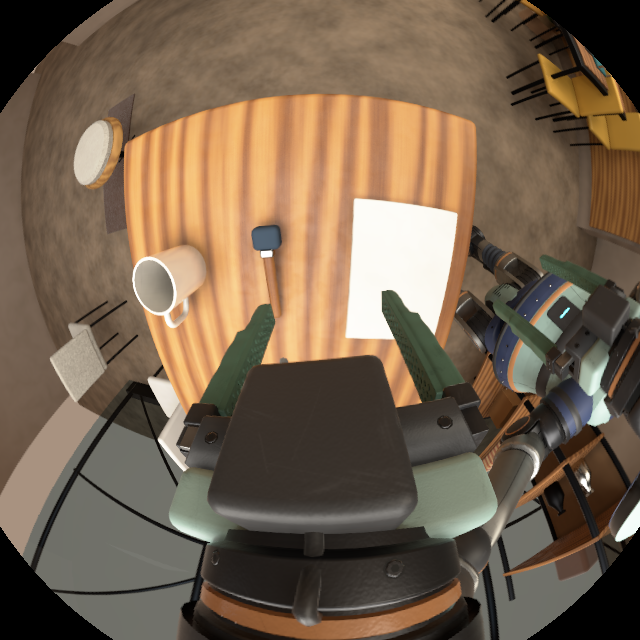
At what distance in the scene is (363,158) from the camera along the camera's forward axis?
0.256m

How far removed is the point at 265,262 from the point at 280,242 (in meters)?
0.036

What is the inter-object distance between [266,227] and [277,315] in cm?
13.8

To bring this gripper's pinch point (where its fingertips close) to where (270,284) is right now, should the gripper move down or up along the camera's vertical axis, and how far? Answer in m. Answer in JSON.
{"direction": "up", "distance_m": 0.043}

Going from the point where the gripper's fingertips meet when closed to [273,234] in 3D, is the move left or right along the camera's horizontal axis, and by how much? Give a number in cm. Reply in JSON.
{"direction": "left", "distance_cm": 6.7}

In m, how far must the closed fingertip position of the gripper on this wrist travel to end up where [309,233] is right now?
0.183

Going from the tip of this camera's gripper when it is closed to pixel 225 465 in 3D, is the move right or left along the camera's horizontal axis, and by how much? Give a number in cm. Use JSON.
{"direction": "left", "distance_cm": 2.0}

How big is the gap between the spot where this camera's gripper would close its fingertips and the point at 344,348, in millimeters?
240

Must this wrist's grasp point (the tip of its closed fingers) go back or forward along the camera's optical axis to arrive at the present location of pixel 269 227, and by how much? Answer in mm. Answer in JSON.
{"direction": "forward", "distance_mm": 116}

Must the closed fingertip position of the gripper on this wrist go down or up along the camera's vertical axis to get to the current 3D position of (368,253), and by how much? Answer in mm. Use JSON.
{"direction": "up", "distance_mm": 85}

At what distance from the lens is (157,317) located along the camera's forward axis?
387mm

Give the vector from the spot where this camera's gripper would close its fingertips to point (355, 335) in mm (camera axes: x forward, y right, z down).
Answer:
(207, 54, 35)

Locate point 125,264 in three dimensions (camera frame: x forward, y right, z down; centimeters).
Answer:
(140.7, -164.1, -46.8)

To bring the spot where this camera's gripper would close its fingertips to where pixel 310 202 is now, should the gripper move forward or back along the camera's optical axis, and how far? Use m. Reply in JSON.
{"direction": "forward", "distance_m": 0.121}

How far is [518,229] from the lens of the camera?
1.150m

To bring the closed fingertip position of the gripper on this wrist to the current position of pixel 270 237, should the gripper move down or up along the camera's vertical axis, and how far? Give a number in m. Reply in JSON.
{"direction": "up", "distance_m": 0.101}

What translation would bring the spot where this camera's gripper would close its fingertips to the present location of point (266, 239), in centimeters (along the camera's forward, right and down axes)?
(12.2, -7.7, -9.9)

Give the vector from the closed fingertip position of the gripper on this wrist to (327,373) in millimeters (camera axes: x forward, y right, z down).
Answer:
(-122, -3, 21)

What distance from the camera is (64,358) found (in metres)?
0.845
